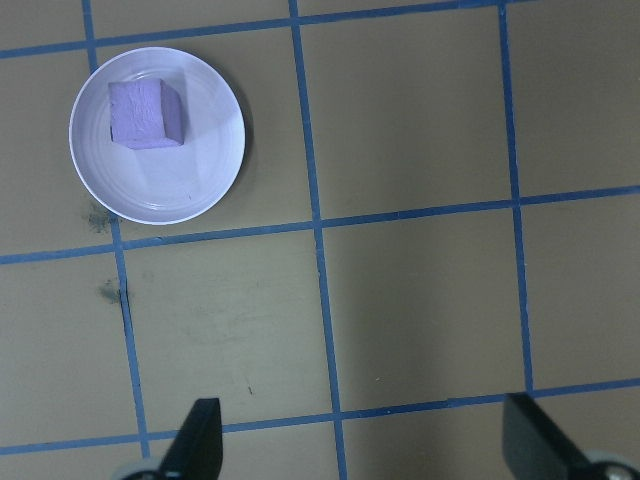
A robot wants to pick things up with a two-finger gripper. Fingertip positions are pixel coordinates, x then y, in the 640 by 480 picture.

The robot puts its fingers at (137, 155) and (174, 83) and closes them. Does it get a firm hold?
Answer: Yes

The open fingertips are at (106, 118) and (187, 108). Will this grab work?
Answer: Yes

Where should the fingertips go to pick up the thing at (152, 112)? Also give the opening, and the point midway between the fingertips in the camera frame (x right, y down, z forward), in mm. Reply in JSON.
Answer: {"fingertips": [[108, 122], [187, 111]], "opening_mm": 88, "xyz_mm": [-195, -132, 508]}

